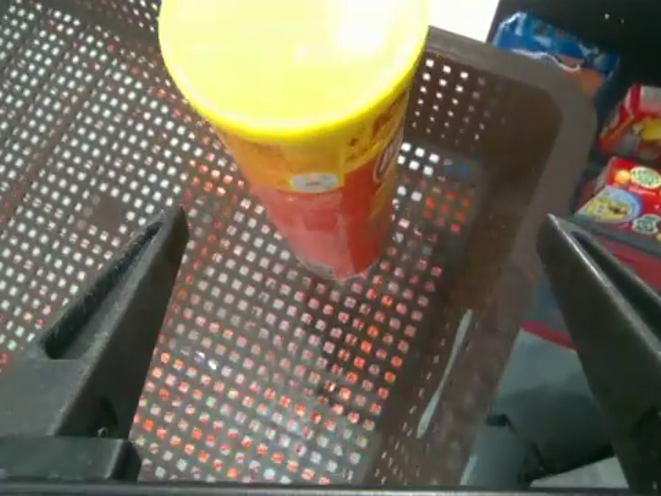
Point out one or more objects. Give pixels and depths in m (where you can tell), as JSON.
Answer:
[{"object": "chip can", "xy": [298, 112], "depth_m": 0.101}, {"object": "basket", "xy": [10, 164]}]

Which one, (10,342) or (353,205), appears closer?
(353,205)

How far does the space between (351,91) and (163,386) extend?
10.03 inches

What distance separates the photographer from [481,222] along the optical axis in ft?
0.925

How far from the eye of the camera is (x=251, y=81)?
102 millimetres

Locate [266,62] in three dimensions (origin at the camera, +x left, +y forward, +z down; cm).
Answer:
(1.4, 10.2, -4.2)

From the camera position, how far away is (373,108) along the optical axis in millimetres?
101

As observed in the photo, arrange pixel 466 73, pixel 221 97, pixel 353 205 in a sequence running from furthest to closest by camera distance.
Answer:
1. pixel 466 73
2. pixel 353 205
3. pixel 221 97

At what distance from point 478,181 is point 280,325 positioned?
0.161 meters

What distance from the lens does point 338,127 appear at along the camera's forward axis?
0.335 feet

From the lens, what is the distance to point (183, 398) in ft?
0.946

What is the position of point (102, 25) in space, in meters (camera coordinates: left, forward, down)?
(0.173, 0.339, -0.169)

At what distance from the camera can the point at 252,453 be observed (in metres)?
0.280

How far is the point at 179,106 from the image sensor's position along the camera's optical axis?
0.334m

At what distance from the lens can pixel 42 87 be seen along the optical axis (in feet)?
1.123

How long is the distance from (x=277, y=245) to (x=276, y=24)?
20.8 centimetres

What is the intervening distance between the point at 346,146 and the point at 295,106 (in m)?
0.017

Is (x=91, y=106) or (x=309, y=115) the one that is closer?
(x=309, y=115)
